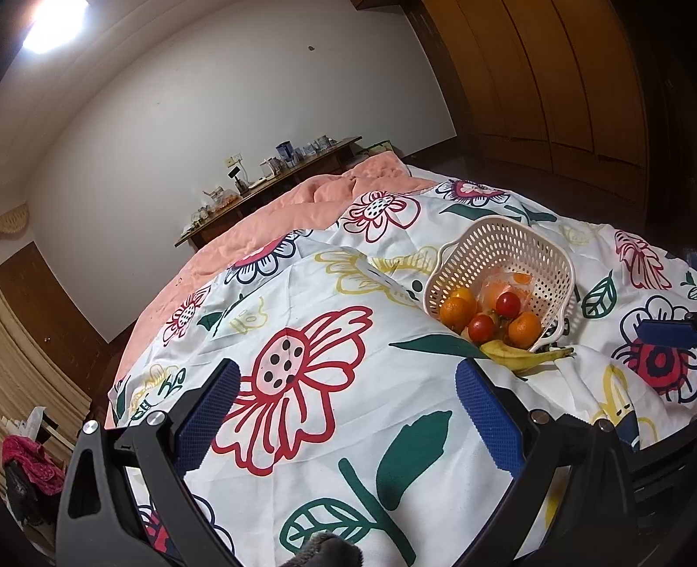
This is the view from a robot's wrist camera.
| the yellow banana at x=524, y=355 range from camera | 7.8 inches. |
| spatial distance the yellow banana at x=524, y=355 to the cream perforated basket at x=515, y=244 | 6.7 inches. |
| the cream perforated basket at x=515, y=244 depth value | 12.0 inches. |
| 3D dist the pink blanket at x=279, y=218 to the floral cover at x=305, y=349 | 26.8 inches. |
